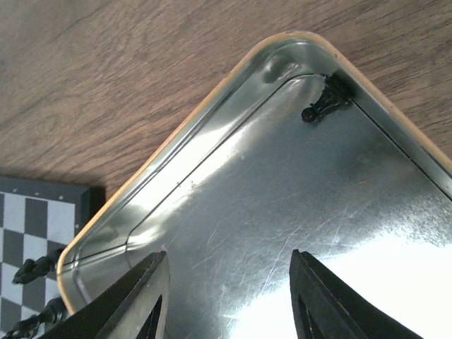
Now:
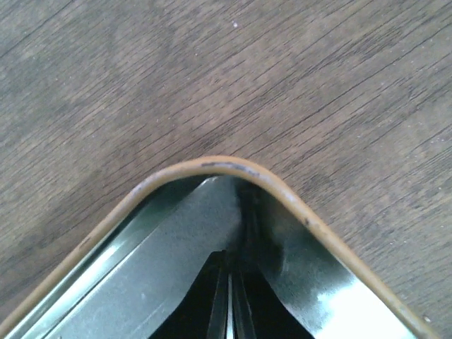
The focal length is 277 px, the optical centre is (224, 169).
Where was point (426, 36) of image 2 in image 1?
out of view
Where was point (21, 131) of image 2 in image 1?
out of view
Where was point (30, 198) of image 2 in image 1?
[223, 39]
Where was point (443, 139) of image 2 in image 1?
out of view
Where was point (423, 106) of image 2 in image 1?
out of view
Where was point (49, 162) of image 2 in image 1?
[241, 15]
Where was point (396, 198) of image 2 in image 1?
out of view
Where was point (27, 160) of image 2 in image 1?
[226, 13]
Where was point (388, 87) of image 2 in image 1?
out of view
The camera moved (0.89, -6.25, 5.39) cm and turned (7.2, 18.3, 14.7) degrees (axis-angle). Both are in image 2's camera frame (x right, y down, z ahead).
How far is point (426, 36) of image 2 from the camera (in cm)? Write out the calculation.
Match in image 1: out of view, so can't triangulate
Estimated depth: about 9.9 cm
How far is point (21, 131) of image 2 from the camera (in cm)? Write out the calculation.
Match in image 1: out of view, so can't triangulate
Estimated depth: about 11.7 cm
